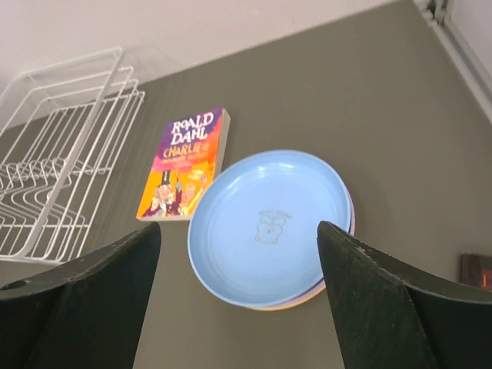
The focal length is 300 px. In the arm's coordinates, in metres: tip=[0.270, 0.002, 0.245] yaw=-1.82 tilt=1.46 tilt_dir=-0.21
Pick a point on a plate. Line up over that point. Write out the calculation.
Plate: at (257, 218)
Where the gripper would land: (310, 314)
Offset right in the image ~ -0.052 m
Offset up in the image ~ 0.117 m
Image right, in the arm's axes = (cos(yaw), sin(yaw)) = (cos(-1.82), sin(-1.82)) = (-0.247, -0.969)
Image up, in the arm's axes = (-sin(yaw), cos(yaw)) = (0.969, -0.247)
Move = offset right * image right + offset up * image up = -0.052 * (-0.247, -0.969) + 0.117 * (0.969, -0.247) = (0.126, 0.021) m
New position = tip + move = (0.270, 0.002) + (0.126, 0.021) = (0.396, 0.023) m
Distance to move = sqrt(0.126**2 + 0.021**2) = 0.128 m
Lined up before moving (within 0.02 m)? 0.128 >= 0.02, so no
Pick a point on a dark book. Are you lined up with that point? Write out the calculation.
Dark book: at (475, 267)
Where the gripper would land: (310, 314)
Offset right in the image ~ 0.168 m
Offset up in the image ~ 0.030 m
Image right, in the arm's axes = (cos(yaw), sin(yaw)) = (cos(-1.82), sin(-1.82)) = (-0.247, -0.969)
Image up, in the arm's axes = (-sin(yaw), cos(yaw)) = (0.969, -0.247)
Move = offset right * image right + offset up * image up = 0.168 * (-0.247, -0.969) + 0.030 * (0.969, -0.247) = (-0.012, -0.170) m
New position = tip + move = (0.270, 0.002) + (-0.012, -0.170) = (0.258, -0.168) m
Distance to move = sqrt((-0.012)**2 + (-0.170)**2) = 0.170 m
Lined up (within 0.02 m)? 0.170 >= 0.02, so no
